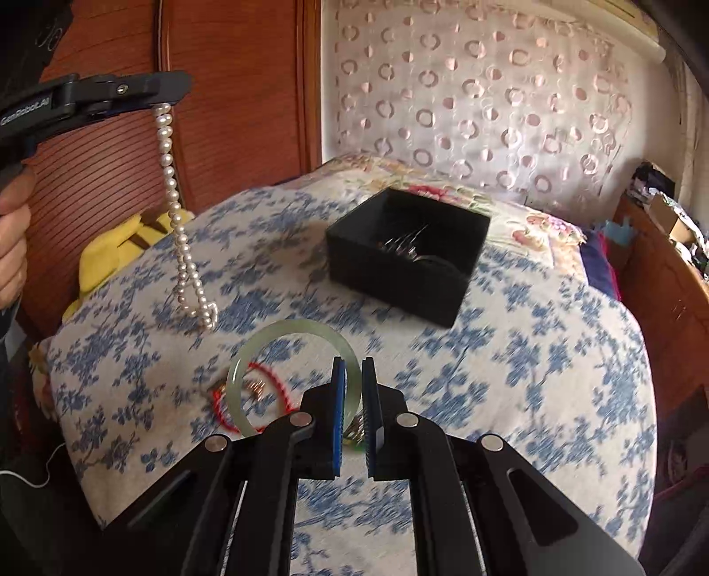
- Would you say the surface at (259, 156) is behind the surface at (334, 152), depth-wise, from the camera's view?
= no
- From the surface at (356, 83), how far is the surface at (442, 272), in m?
= 2.2
- What distance is there between the surface at (259, 156) and the surface at (381, 106), in m?
= 1.3
